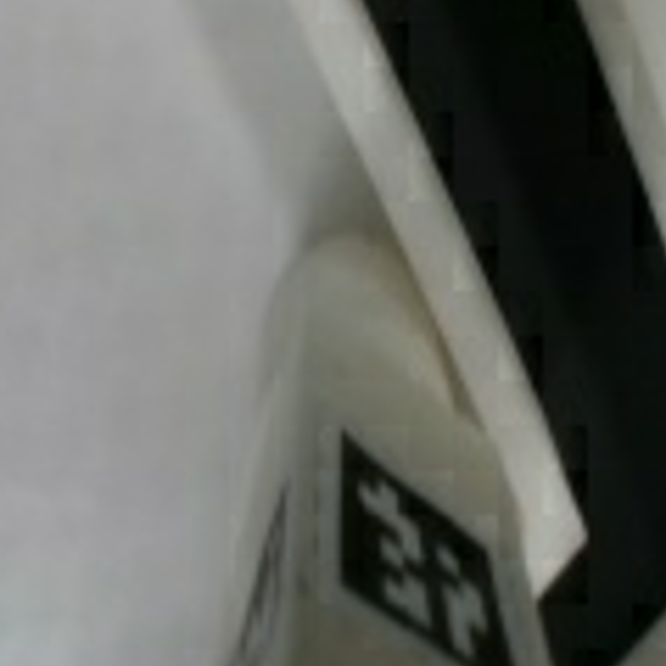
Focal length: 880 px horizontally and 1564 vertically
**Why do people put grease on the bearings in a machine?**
Grease reduces friction and wear so the moving parts turn smoothly and last longer.

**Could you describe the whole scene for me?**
This is a blurry close-up of a pale piece with a rounded top, carrying square black and white markers on its faces. A flat off-white bar runs diagonally beside it, with a dark area beyond. The left side is a plain light grey surface.

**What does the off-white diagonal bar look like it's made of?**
It looks like smooth plastic or painted wood, though the blur makes it hard to be sure.

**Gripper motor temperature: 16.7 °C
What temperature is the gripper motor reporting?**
The gripper motor is reporting 16.7 °C.

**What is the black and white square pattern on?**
the pale, rounded-top piece

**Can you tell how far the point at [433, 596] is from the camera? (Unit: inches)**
It's 3.7 inches away.

